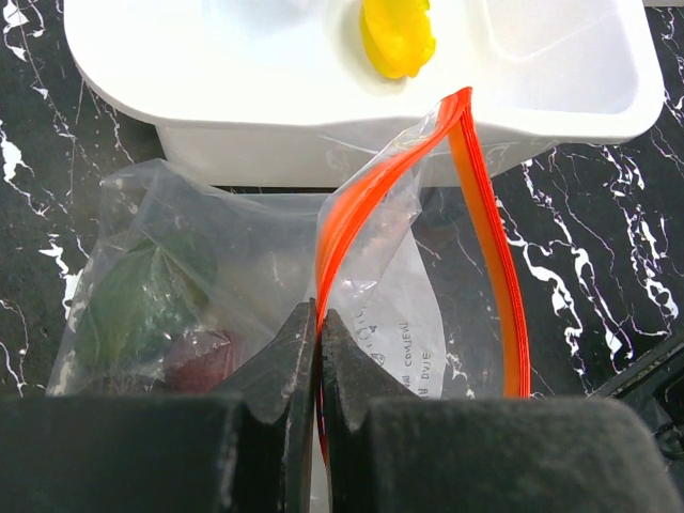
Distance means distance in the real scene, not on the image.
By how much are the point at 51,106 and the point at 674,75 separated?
1.992 feet

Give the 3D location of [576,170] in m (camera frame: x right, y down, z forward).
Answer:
(0.219, -0.080, 0.440)

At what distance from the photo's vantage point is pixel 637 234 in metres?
0.444

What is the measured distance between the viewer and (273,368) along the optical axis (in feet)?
0.306

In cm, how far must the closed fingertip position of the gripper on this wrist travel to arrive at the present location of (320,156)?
16.0

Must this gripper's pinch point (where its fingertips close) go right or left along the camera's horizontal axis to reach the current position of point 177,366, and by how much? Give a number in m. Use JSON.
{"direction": "left", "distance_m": 0.096}

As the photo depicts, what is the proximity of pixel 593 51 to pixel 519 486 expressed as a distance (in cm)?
34.9

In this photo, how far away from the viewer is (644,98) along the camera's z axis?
272 mm

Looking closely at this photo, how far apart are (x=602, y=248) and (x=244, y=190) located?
324 millimetres

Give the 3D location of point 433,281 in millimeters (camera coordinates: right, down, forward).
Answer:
(71, 20, 366)

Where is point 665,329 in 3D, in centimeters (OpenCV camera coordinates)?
(29.4, 6.7, 42.7)

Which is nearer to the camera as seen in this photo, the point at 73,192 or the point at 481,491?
the point at 481,491

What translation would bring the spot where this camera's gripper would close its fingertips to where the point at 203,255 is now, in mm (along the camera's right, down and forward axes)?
(-86, -21, 161)

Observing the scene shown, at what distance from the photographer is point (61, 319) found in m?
0.282

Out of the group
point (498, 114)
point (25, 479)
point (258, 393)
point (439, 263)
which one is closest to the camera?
point (25, 479)

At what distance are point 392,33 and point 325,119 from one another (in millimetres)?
196

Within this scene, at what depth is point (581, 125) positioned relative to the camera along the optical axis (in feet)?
0.825

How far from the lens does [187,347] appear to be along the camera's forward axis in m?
0.293

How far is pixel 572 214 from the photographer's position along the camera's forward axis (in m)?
0.426

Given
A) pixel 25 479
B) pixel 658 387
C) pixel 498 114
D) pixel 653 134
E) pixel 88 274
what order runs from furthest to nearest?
pixel 653 134 > pixel 658 387 > pixel 88 274 > pixel 498 114 > pixel 25 479

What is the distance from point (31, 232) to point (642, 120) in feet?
1.233

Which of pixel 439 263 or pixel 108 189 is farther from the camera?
pixel 439 263

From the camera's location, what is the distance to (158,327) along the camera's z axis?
0.290m

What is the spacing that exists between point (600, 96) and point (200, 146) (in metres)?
0.249

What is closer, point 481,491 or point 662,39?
point 481,491

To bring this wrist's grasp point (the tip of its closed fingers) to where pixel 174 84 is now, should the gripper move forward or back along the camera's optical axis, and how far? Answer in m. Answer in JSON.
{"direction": "forward", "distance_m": 0.039}

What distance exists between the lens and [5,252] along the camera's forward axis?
28.1cm
